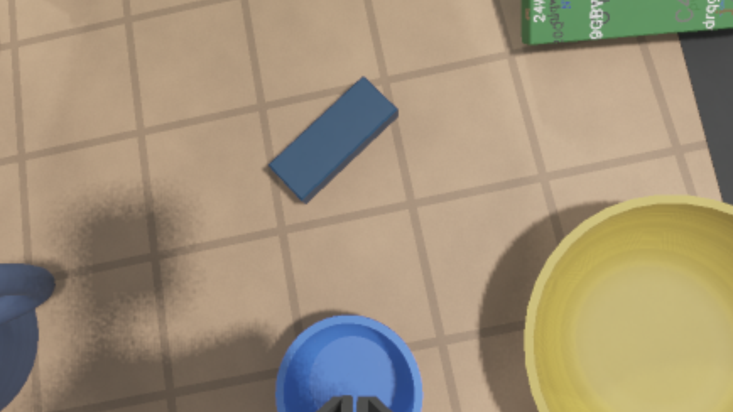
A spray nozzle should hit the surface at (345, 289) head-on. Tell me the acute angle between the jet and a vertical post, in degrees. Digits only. 0
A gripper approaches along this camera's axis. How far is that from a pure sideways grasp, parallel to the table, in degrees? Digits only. 82
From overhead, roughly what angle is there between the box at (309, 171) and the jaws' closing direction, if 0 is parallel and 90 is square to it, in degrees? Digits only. 44
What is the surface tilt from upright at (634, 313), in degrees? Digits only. 90
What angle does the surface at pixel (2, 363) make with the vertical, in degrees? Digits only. 0
